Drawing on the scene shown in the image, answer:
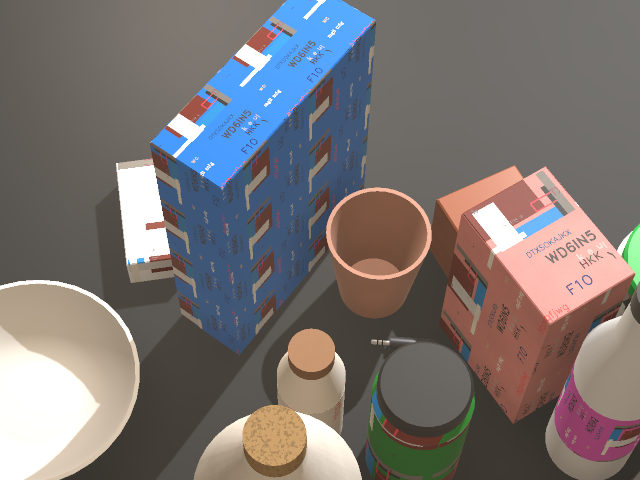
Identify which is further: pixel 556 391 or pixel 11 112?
pixel 11 112

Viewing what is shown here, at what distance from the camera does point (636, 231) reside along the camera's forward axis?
87.7 centimetres

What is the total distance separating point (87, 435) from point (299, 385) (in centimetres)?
17.7

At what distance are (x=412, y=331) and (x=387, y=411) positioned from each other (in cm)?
17.5

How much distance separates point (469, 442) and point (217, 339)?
0.198m

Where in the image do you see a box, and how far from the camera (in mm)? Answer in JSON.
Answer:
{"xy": [529, 290], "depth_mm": 823}

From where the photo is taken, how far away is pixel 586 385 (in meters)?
0.827

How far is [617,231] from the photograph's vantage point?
1.034 metres

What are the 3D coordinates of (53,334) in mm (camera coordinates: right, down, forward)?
(-194, 69, 975)

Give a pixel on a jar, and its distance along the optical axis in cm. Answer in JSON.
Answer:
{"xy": [419, 414], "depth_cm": 81.9}

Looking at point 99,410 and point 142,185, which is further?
point 142,185

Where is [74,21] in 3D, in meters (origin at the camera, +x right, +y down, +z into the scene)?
(-0.207, -0.184, 1.128)

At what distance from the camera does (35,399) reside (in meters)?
0.957

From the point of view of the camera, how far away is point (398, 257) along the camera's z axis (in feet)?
3.285

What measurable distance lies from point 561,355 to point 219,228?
244 mm

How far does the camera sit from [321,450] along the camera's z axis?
0.659 metres

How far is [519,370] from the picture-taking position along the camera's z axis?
2.931 feet

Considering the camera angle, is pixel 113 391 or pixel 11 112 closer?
pixel 113 391

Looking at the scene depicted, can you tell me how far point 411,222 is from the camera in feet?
3.151
